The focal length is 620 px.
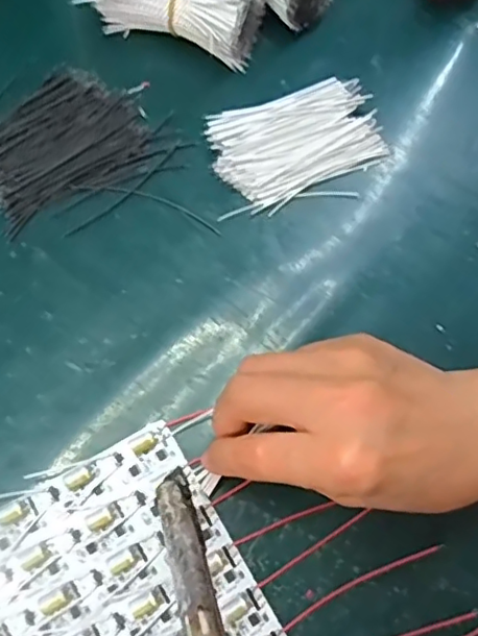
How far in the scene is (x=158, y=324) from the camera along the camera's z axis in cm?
32.9

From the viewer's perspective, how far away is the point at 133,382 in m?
0.316

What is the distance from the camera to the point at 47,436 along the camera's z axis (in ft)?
0.997

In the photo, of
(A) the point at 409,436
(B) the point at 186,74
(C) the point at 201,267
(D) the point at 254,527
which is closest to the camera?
(A) the point at 409,436

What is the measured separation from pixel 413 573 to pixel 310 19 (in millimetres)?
316

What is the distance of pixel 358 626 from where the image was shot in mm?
279

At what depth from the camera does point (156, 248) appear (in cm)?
34.4

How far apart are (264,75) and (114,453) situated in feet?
0.777

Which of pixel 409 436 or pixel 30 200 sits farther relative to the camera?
pixel 30 200

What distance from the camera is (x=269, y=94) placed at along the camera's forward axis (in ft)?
1.250

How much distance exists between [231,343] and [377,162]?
13.5cm

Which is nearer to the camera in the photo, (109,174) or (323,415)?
(323,415)

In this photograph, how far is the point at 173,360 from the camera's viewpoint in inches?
12.65

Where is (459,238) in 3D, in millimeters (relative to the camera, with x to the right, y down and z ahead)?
(122, -43, 354)

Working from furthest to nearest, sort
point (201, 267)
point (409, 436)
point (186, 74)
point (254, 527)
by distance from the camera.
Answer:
point (186, 74) > point (201, 267) > point (254, 527) > point (409, 436)

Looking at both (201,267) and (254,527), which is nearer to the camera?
(254,527)

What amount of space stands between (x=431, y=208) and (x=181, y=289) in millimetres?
148

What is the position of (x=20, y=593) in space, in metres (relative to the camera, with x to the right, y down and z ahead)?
(-0.102, 0.128, 0.274)

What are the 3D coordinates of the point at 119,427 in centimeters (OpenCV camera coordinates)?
(-6.0, 5.6, 30.7)

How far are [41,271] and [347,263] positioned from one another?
165 mm

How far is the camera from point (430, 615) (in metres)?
0.281

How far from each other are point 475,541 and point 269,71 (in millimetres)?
286

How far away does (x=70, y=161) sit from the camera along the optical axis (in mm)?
353
